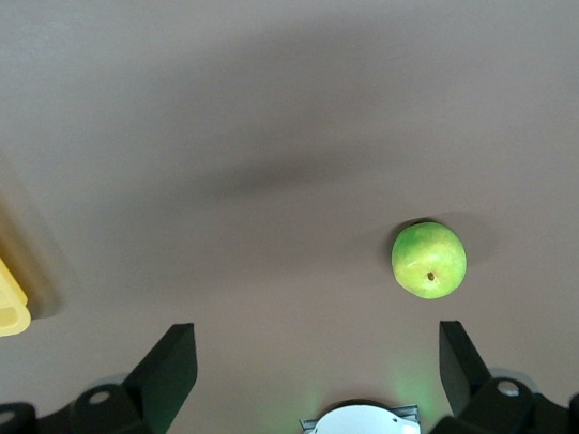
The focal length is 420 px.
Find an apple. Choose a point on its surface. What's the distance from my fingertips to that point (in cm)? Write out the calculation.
Where the fingertips would meet: at (317, 329), depth: about 16.4 cm
Apple: at (429, 257), depth: about 43.2 cm
Ahead = object depth - fingertip depth = 43.2 - 16.4 = 26.8 cm
Right of the fingertips: about 9.9 cm
Down from the fingertips: about 2.2 cm
Distance = sqrt(ahead^2 + right^2 + down^2) = sqrt(26.8^2 + 9.9^2 + 2.2^2) = 28.7 cm
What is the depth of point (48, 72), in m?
0.41
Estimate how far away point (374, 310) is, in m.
0.55
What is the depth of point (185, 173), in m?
0.46
